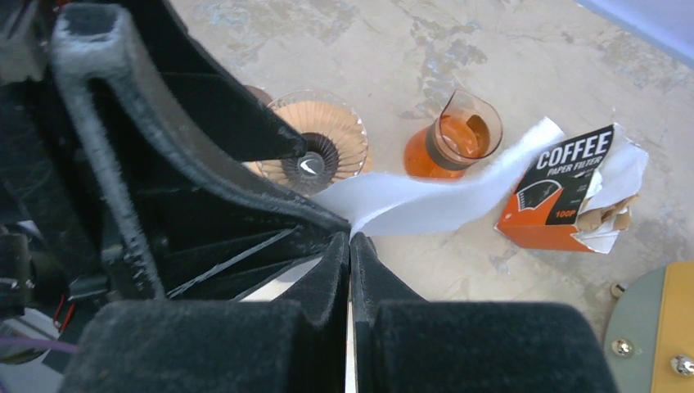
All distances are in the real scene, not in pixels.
Measured point to point, the spot at (326,86) and the spot at (398,298) are 47.5 centimeters apart.
The camera sees the spot at (613,361) at a depth of 44.4 centimeters.
The camera is separated from the spot at (252,265) by 13.4 centimeters.
The distance from the camera to the spot at (515,207) comes out to 48.0 centimeters.
Looking through the camera, the spot at (398,298) is about 7.9 centimeters away.
In this image, the spot at (326,86) is behind the spot at (484,350) by roughly 48.1 centimeters.
In the real scene, the spot at (515,207) and the spot at (565,147) are separated by 9.8 centimeters, point to point.
The segment joining the spot at (613,361) and the spot at (252,265) has a length of 51.2 centimeters.
